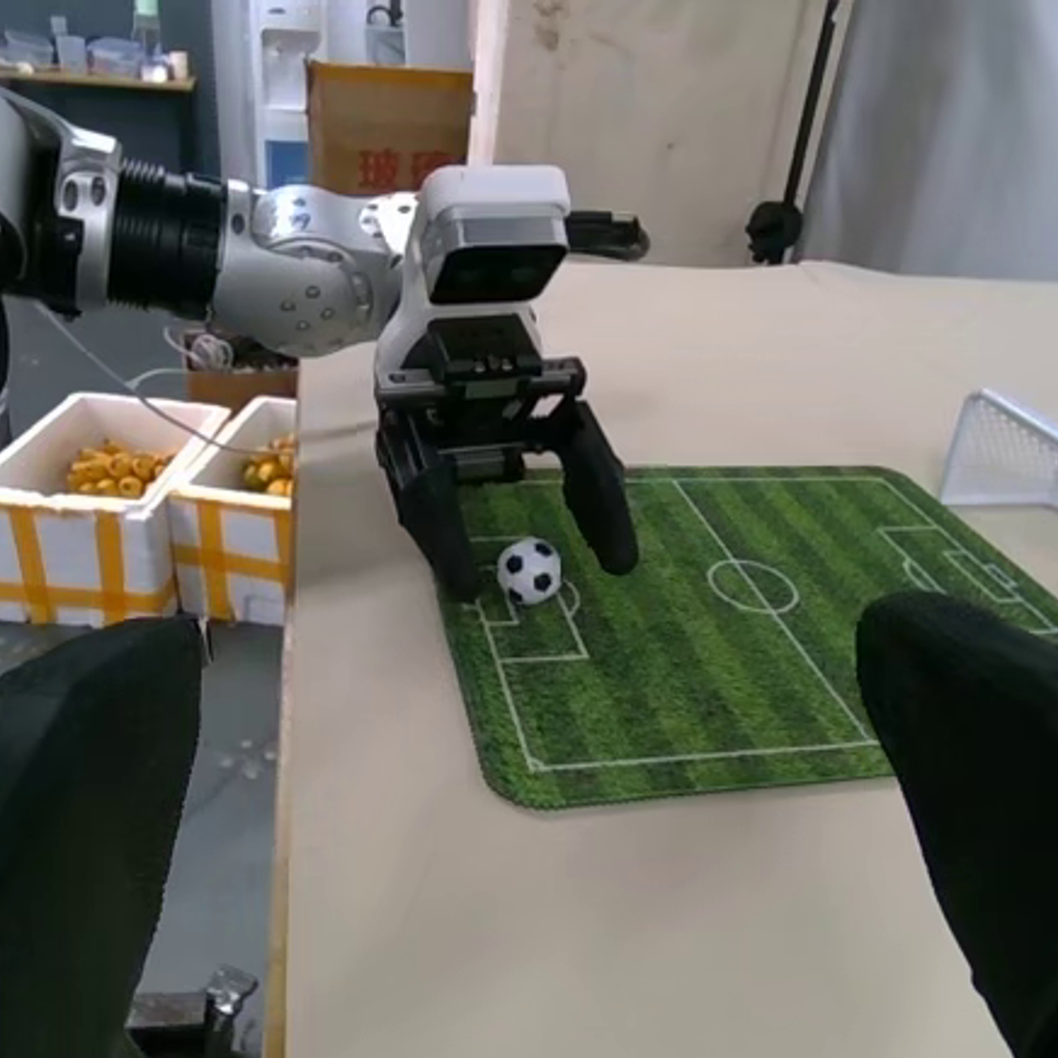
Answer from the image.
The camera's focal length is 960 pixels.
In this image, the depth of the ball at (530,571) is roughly 32 centimetres.
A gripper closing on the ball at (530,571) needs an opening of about 2 centimetres.
